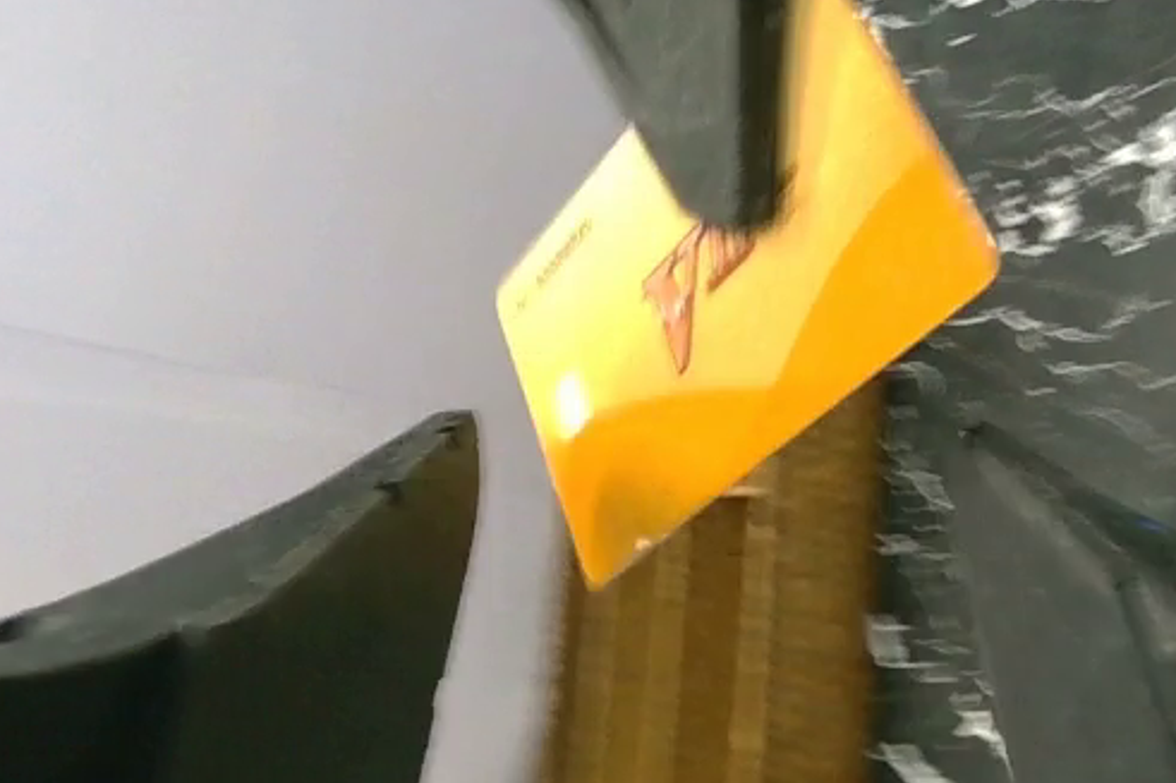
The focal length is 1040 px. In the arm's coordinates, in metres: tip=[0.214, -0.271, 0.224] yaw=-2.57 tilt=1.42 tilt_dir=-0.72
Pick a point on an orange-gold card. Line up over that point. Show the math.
Orange-gold card: at (693, 334)
Spot straight below the gripper: (712, 436)
Offset right in the picture: about 0.013 m
Offset up in the picture: about 0.011 m
Picture right, in the arm's axes = (cos(yaw), sin(yaw)) = (cos(-2.57), sin(-2.57)) = (-0.841, -0.541)
Picture up, in the arm's axes = (-sin(yaw), cos(yaw)) = (0.541, -0.841)
Move = offset right * picture right + offset up * picture up = 0.013 * (-0.841, -0.541) + 0.011 * (0.541, -0.841) = (-0.005, -0.016) m
Goal = tip + move = (0.214, -0.271) + (-0.005, -0.016) = (0.209, -0.287) m
Length of the move = sqrt((-0.005)^2 + (-0.016)^2) = 0.017 m
Lined up already (within 0.02 m)? 0.017 < 0.02, so yes
